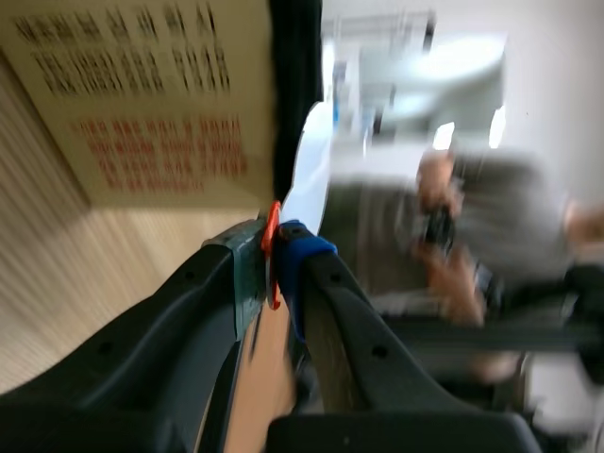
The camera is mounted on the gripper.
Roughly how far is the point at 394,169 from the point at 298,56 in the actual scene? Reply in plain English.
Somewhere around 2.293 meters.
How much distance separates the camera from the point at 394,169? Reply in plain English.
2.328 meters or so.
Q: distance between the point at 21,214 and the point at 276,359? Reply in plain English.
~0.498 meters
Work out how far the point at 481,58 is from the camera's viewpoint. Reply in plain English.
2.251 meters or so.
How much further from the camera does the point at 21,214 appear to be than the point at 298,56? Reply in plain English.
The gap is 0.028 meters.
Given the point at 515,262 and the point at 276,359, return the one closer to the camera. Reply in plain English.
The point at 276,359 is in front.
